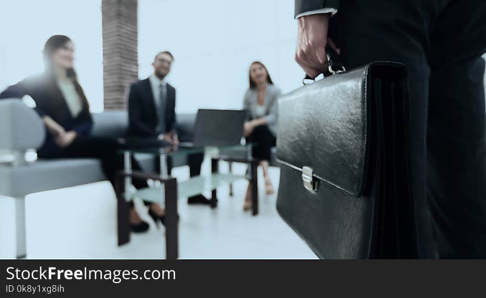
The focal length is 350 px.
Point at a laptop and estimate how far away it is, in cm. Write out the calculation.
Location: (217, 128)
Edge pixels: (179, 144), (245, 118)
Size in the image = √((245 − 179)² + (144 − 118)²) = 71 px
True size ≈ 39.8 cm
Depth = focal length × true size ÷ size in the image = 350 × 39.8 ÷ 71 = 196.2 cm
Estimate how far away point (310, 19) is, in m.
0.830
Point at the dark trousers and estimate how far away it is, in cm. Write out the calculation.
Location: (99, 153)
Edge pixels: (38, 153), (140, 169)
Size in the image = √((140 − 38)² + (169 − 153)²) = 103 px
True size ≈ 56.7 cm
Depth = focal length × true size ÷ size in the image = 350 × 56.7 ÷ 103 = 192.7 cm
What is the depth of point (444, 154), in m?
0.895
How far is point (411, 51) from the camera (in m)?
0.792
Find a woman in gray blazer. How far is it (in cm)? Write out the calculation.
Location: (260, 121)
Edge pixels: (248, 209), (260, 62)
Size in the image = √((260 − 248)² + (209 − 62)²) = 147 px
True size ≈ 111.4 cm
Depth = focal length × true size ÷ size in the image = 350 × 111.4 ÷ 147 = 265.2 cm
